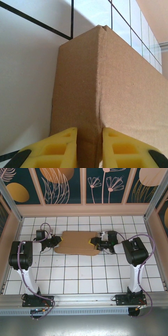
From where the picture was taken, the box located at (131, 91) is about 0.126 m away.
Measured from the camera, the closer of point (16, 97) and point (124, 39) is point (16, 97).
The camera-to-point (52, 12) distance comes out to 0.128 m.
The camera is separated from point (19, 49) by 0.101 m.
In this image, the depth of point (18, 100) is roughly 0.098 m.
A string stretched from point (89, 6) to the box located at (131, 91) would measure 0.126 m.
